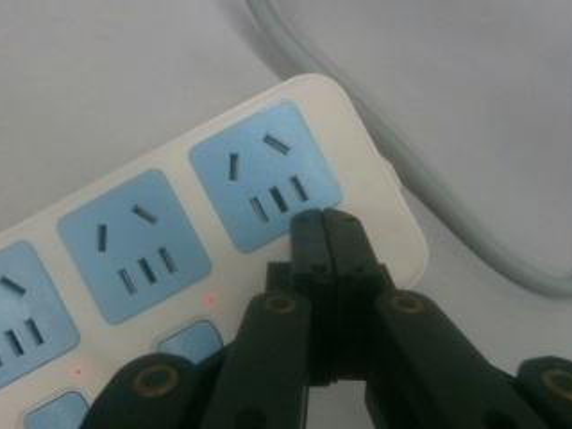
The 3D distance between the power strip near (x=177, y=222) and the point at (x=154, y=218) comes to 7 mm.
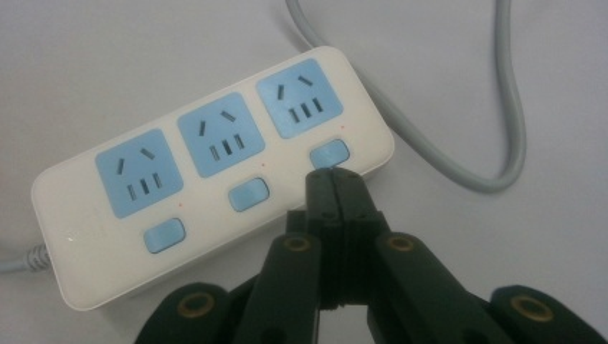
The 3D distance between the point at (x=561, y=171) and the switch near (x=329, y=154) comes to 139 mm.
